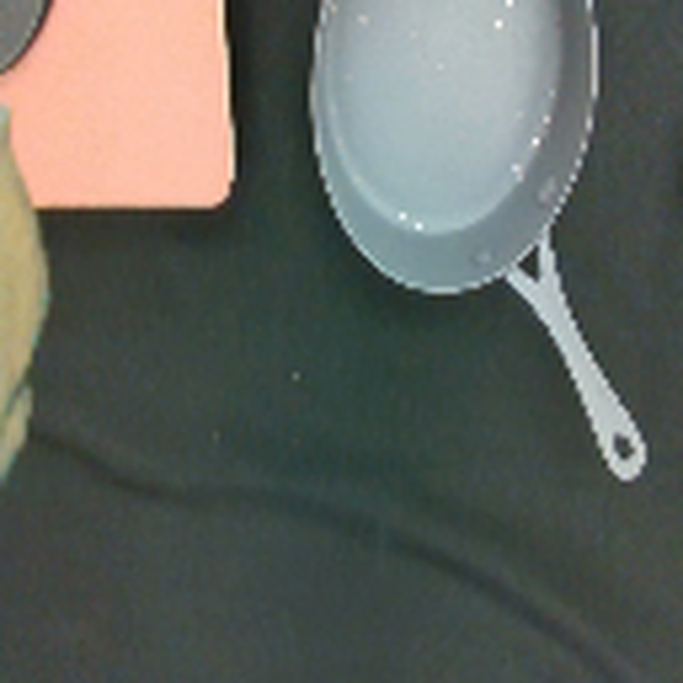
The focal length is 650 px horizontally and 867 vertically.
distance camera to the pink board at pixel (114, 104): 26.5 cm.
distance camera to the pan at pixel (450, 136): 31.1 cm.
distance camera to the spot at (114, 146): 26.9 cm.
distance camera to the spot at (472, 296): 33.9 cm.
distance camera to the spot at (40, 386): 34.4 cm.
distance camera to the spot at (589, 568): 39.5 cm.
